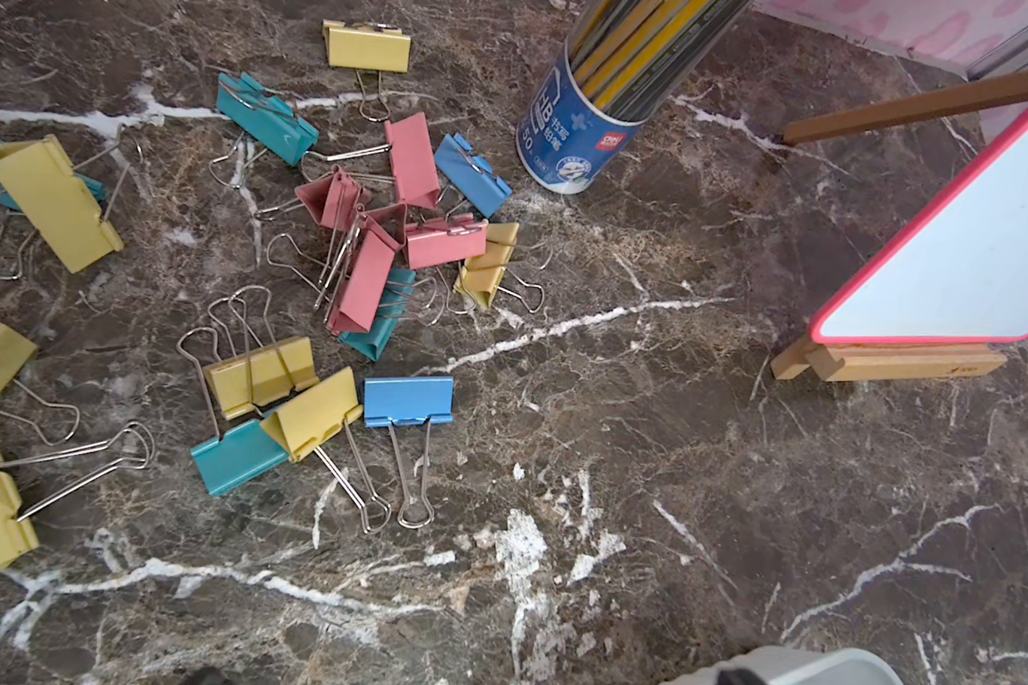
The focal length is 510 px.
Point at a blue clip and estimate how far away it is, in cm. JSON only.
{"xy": [261, 113], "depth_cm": 28.5}
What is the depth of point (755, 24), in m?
0.476
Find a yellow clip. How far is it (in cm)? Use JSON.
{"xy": [31, 167], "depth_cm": 21.3}
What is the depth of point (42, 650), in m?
0.222
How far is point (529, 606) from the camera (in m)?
0.299
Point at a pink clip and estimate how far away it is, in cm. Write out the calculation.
Pixel: (411, 157)
Opposite edges: (403, 119), (422, 208)
Apparent span = √((422 - 403)² + (208 - 119)²) = 91 px
Physical span ≈ 5.5 cm
Depth = focal length × physical span / apparent span = 510 × 5.5 / 91 = 30.8 cm
